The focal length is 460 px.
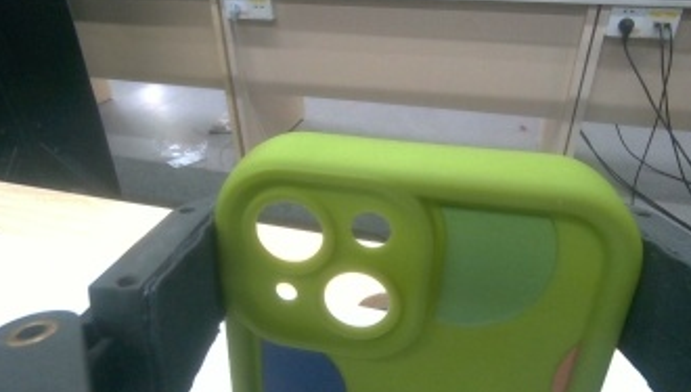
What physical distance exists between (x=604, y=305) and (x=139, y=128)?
7.884 ft

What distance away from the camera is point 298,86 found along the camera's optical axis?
163.8cm

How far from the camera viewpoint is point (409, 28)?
141.9 cm

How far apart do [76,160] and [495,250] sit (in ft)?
5.178

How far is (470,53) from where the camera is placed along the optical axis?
1406 mm

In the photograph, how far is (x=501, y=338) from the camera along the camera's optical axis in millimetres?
85

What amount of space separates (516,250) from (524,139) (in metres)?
2.206

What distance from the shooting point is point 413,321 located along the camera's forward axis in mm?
85

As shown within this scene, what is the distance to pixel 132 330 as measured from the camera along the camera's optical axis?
6.8 centimetres

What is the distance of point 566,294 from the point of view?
0.081 meters

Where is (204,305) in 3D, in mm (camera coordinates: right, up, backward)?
(-26, -20, -85)

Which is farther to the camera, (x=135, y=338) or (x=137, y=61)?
(x=137, y=61)

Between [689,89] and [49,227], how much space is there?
5.032 ft

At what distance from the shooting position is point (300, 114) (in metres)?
2.174

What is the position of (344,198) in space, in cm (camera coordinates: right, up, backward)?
(0.0, 0.0, -8.2)

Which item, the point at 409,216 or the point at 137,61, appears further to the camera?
the point at 137,61

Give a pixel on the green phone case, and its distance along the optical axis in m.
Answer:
(424, 305), 0.084 m

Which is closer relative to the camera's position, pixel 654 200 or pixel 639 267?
pixel 639 267
